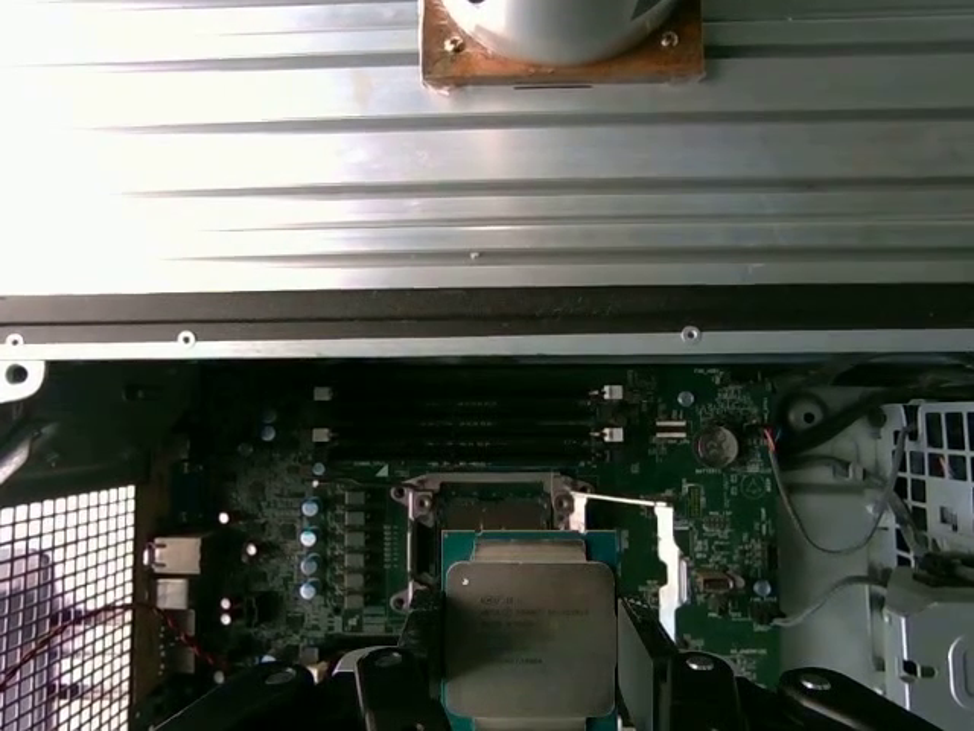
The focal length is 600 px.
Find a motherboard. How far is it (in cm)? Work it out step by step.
Location: (340, 471)
Edges: (173, 503), (774, 526)
Size in the image = √((774 − 173)² + (526 − 503)²) = 601 px
Real size ≈ 30.4 cm
Distance from the camera = focal length × real size / size in the image = 600 × 30.4 / 601 = 30.3 cm
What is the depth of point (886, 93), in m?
0.333
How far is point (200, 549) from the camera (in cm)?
28.3
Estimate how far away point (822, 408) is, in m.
0.319
